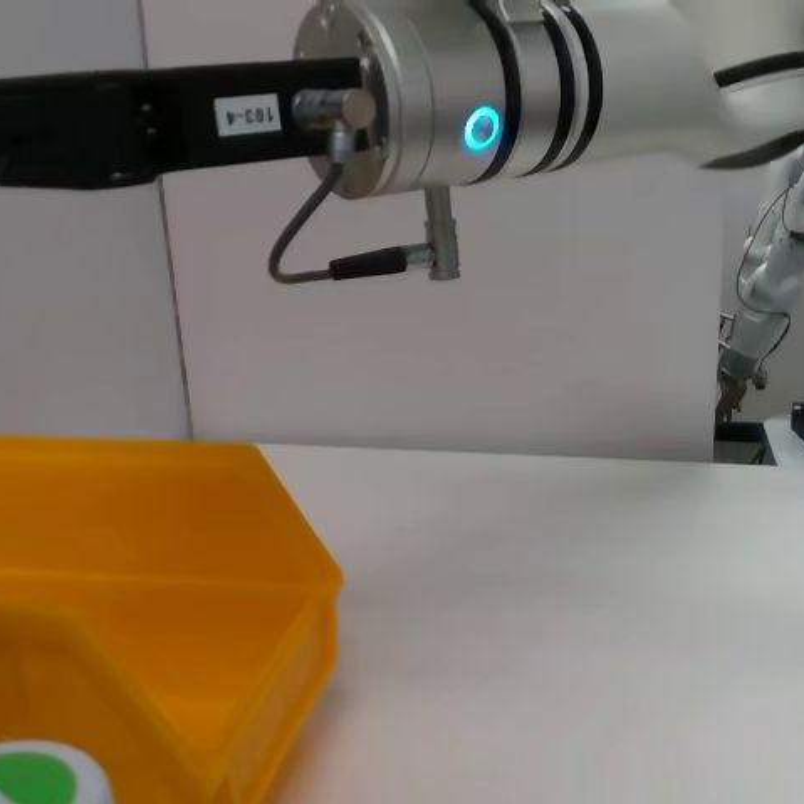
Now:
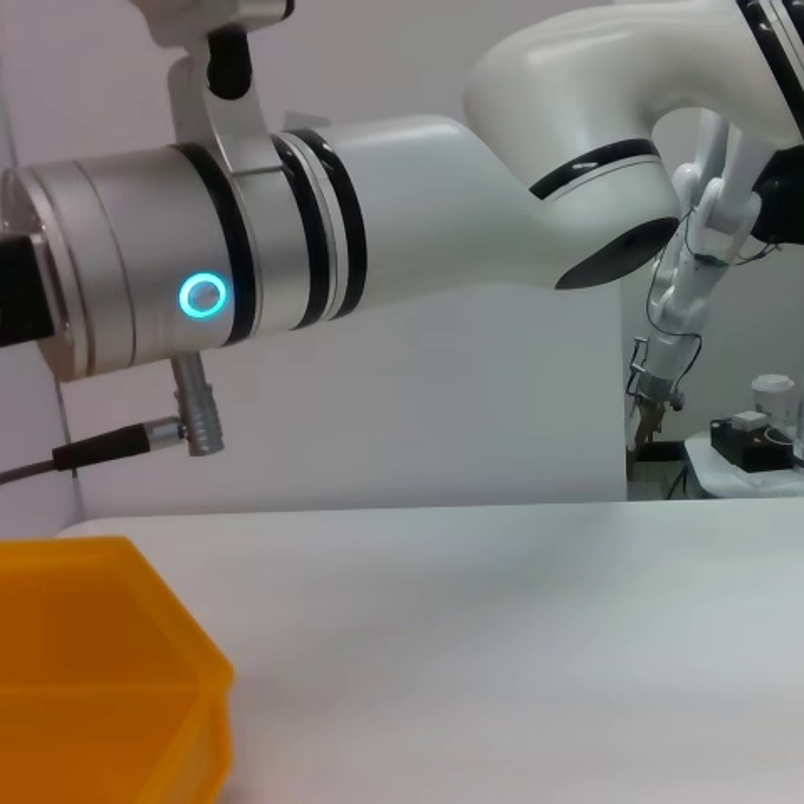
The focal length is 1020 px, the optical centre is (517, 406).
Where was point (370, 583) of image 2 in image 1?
[461, 519]
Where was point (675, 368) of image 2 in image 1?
[760, 346]
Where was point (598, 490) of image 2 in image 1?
[683, 451]
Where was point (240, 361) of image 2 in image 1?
[348, 302]
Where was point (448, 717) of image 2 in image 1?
[534, 643]
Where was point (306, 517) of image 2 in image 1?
[400, 455]
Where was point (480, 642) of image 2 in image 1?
[566, 579]
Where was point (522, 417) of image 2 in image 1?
[615, 373]
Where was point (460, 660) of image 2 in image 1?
[546, 594]
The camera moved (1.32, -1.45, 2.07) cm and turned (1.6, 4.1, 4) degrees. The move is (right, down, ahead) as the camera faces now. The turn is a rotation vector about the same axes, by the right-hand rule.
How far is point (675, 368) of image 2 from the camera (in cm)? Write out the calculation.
Match in image 1: (760, 346)
Lens distortion: small
Without the rotation = (760, 346) rotated by (-1.6, -4.1, -4) degrees = (680, 361)
Disparity in y = 361 − 368 = -7 px, too small to triangulate
Estimated depth ≈ 199.9 cm
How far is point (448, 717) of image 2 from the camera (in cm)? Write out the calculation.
Match in image 1: (534, 643)
Lens distortion: small
Without the rotation = (534, 643) rotated by (-1.6, -4.1, -4) degrees = (479, 674)
Disparity in y = 674 − 717 = -43 px
Pixels from centre = 674 − 406 = 268 px
Depth = (focal length × move down − pixels from centre × move ahead) ÷ disparity = (1020 × (-1.45) − 268 × 2.07) ÷ (-43) = (-1479 − 554.76) ÷ (-43) = -2033.76 ÷ (-43) = 47.3 cm
